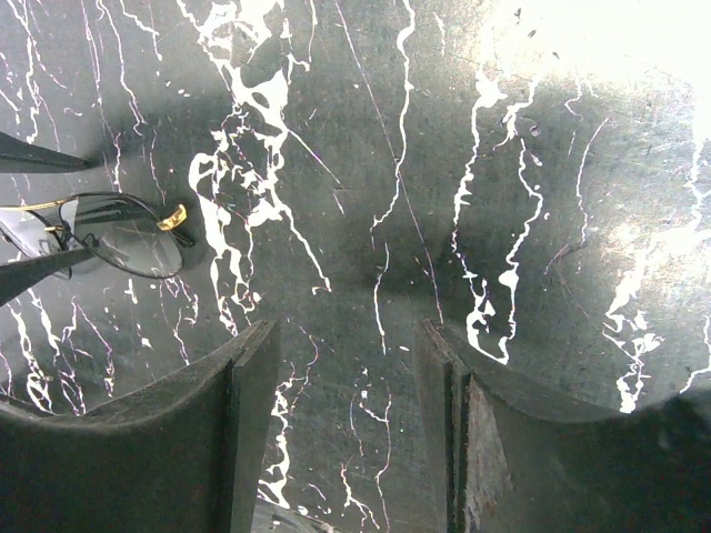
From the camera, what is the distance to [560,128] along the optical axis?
0.482 feet

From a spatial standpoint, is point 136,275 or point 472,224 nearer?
point 472,224

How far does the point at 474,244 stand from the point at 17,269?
19.8 centimetres

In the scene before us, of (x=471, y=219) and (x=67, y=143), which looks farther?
(x=67, y=143)

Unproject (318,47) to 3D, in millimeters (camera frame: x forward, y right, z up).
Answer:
(169, -15, 87)

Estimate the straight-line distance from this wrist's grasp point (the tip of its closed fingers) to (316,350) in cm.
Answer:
7.6

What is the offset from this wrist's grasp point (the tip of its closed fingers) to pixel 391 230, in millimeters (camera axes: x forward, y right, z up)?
(34, 23, 34)

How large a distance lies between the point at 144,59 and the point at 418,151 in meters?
0.14

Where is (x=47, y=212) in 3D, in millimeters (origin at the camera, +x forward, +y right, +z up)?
(266, -191, 36)

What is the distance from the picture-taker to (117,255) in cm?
25.5

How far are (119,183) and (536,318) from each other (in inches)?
8.62

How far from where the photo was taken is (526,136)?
0.498 feet

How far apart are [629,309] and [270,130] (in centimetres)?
15.9

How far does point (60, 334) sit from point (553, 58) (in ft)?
1.12

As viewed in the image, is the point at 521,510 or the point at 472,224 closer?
the point at 521,510

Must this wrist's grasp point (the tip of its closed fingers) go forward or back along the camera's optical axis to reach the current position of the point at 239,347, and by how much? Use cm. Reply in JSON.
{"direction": "back", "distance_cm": 3.4}

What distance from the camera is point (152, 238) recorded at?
0.24m

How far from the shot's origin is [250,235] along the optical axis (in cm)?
21.3

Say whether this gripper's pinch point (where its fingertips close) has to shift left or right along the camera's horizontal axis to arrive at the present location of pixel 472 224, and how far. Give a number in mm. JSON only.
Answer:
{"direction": "right", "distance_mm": 53}

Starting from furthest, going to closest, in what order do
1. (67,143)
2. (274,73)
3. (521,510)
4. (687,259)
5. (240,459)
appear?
(67,143) > (274,73) > (687,259) > (240,459) > (521,510)

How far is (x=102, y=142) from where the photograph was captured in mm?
230

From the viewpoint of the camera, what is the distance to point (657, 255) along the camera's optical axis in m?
0.15

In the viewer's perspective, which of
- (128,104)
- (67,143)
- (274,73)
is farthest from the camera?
(67,143)

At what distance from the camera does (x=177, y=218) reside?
8.84 inches

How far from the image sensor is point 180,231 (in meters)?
0.23

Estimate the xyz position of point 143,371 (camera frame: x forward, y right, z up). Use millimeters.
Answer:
(283, -139, -66)

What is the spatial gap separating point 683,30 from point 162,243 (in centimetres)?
23.6
